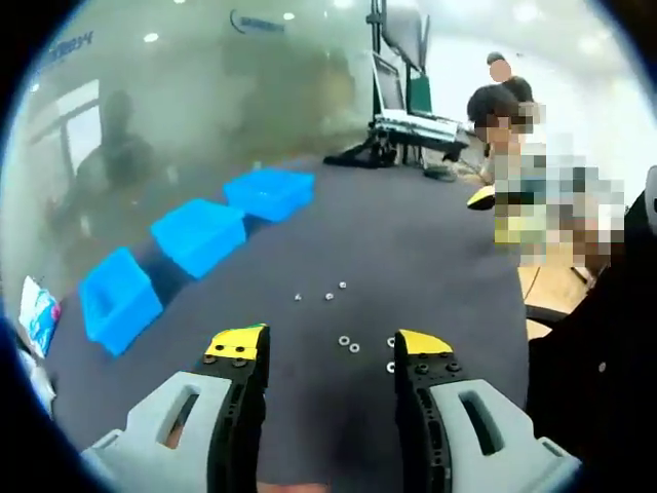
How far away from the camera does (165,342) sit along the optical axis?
16.9cm

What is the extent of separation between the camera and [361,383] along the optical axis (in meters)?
0.153

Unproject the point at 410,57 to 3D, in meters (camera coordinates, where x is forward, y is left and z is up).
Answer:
(0.621, -0.304, 0.738)

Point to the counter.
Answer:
(431,257)

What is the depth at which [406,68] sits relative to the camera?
3.406 ft

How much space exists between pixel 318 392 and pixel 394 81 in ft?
3.287

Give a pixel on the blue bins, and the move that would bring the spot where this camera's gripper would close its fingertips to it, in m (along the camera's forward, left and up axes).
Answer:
(199,234), offset (0.148, 0.194, 0.055)

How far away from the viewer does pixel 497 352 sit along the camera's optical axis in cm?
15.4

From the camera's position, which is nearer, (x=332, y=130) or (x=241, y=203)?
(x=241, y=203)

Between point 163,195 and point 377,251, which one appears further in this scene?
point 163,195

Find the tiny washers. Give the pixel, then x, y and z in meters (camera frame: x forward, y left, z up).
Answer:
[346,341], at (0.190, -0.010, -0.098)

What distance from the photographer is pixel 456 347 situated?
0.170 meters

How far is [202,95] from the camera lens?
1.266 ft

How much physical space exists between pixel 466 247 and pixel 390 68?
2.584ft

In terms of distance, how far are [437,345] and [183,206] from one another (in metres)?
0.440

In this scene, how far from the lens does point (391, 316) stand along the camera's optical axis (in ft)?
0.690

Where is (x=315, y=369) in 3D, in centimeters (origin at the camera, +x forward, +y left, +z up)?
(16.6, 1.7, -11.5)

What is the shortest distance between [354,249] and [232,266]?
0.176m

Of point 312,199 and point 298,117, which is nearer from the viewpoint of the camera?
point 312,199

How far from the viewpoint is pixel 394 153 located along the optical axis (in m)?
0.674
